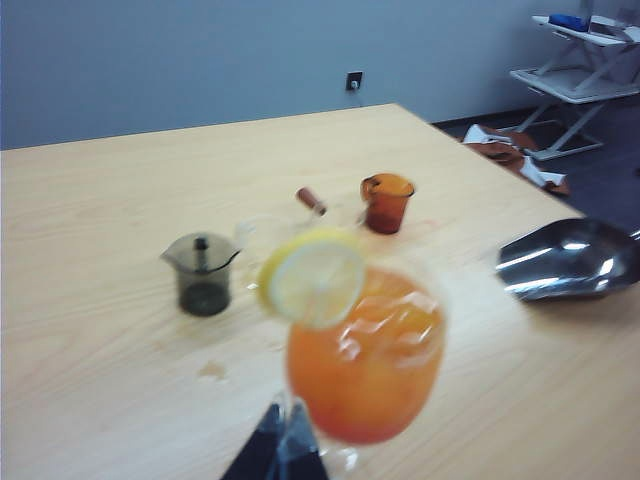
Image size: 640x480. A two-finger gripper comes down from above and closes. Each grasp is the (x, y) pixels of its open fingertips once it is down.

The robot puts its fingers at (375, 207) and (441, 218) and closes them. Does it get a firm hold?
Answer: No

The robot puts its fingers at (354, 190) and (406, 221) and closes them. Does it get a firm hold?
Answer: Yes

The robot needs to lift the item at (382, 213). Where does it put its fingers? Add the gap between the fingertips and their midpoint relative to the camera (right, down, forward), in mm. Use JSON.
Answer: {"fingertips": [[350, 195], [416, 210]], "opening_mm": 88, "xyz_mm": [72, -50, 591]}

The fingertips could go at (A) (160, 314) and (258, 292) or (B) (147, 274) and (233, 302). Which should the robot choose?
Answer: B

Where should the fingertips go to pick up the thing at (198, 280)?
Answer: [[153, 275], [249, 270]]

